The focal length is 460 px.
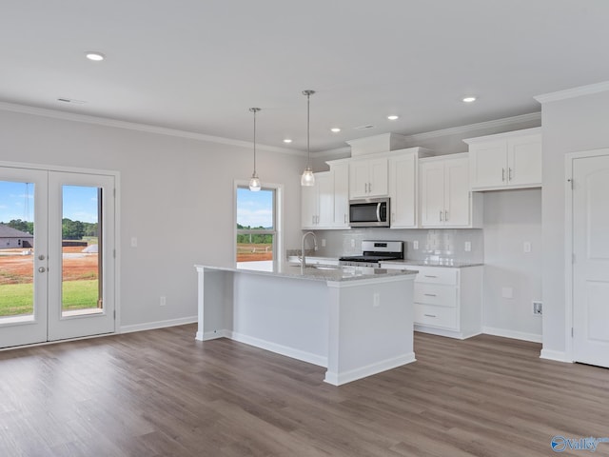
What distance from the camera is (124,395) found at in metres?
3.54

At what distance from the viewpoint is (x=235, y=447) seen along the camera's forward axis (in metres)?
2.70

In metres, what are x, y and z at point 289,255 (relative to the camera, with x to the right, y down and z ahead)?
(-0.25, 0.45, 7.70)

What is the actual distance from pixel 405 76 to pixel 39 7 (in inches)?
112

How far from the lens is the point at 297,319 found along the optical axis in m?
4.57

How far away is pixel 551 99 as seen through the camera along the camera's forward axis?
4.59 meters

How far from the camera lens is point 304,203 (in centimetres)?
789

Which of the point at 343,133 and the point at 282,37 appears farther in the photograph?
the point at 343,133

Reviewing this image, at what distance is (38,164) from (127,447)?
375 centimetres

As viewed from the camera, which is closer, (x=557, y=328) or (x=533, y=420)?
(x=533, y=420)

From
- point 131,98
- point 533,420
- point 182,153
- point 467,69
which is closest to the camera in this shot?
point 533,420

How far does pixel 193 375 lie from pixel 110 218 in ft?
8.56

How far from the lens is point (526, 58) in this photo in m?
3.67

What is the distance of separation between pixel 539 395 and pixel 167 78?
4.06 m

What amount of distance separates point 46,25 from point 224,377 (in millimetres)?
2980

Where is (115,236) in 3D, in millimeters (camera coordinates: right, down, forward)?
(-2350, 101, 5746)

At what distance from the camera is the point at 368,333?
4086 mm

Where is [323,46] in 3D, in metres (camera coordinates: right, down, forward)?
(0.14, -1.36, 3.45)

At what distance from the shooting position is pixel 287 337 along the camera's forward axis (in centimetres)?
469

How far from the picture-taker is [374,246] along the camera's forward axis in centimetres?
708

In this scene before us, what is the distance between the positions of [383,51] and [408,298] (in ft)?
7.47

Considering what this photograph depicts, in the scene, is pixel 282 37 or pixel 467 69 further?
pixel 467 69

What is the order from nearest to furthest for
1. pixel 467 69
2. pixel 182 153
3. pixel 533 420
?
pixel 533 420 < pixel 467 69 < pixel 182 153
